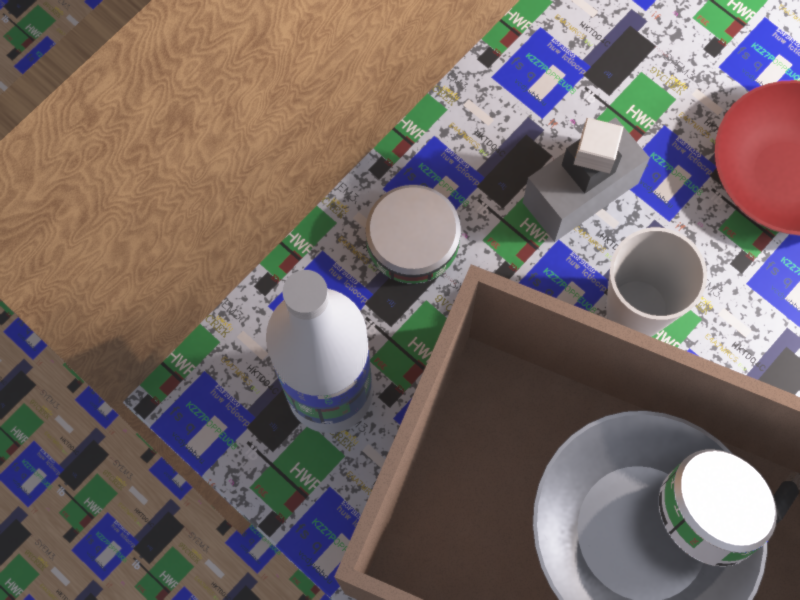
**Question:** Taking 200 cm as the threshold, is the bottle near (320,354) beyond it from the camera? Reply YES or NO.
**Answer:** NO

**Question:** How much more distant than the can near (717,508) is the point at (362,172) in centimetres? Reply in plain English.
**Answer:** Just about 24.5 cm.

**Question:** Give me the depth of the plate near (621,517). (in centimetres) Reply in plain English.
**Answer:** Roughly 104.6 cm.

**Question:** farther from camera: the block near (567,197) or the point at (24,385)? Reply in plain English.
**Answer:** I think the point at (24,385).

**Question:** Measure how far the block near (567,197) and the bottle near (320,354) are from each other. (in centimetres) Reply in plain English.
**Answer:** Approximately 31.5 cm.

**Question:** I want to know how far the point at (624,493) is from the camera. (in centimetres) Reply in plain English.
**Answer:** About 105.3 cm.

